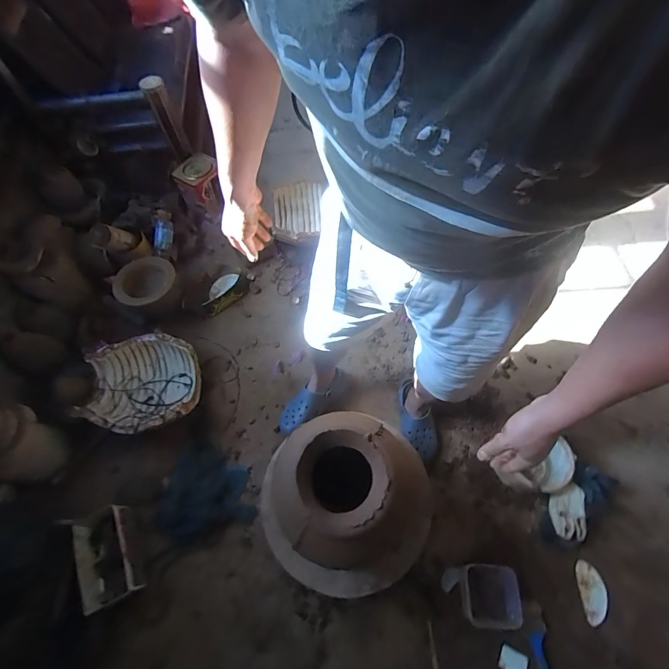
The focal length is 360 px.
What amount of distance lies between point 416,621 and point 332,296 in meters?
0.895

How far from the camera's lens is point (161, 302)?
4.531 ft

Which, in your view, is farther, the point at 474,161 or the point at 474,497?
the point at 474,497

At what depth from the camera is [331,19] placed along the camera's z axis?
17.7 centimetres

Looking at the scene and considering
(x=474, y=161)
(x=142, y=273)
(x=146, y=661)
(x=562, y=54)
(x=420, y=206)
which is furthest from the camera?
(x=142, y=273)

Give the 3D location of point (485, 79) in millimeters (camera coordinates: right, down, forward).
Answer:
(68, -115, 164)

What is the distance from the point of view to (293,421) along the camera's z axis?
1.121m

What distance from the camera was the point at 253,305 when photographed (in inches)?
57.78

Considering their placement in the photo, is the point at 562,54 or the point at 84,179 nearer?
the point at 562,54

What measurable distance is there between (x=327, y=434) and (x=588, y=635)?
91.3cm

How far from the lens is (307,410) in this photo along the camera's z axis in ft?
3.711

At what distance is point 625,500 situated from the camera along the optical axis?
109.9 cm

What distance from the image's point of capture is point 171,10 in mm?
1740

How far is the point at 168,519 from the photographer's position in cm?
107.7

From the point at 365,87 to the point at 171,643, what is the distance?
1.256 m

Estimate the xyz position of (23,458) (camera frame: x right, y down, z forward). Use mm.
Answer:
(-947, 378, 1108)

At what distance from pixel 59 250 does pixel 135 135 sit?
1.757ft

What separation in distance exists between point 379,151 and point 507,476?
3.499 ft

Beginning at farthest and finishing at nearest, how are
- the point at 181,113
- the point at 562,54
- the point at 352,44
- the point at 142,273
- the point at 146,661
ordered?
the point at 181,113 > the point at 142,273 > the point at 146,661 > the point at 352,44 > the point at 562,54

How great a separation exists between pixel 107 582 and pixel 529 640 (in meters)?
1.129

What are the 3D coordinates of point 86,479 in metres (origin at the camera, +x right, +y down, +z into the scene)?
(-0.775, 0.453, 1.138)

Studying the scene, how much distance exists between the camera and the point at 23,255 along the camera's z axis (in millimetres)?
1289

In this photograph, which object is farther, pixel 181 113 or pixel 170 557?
pixel 181 113
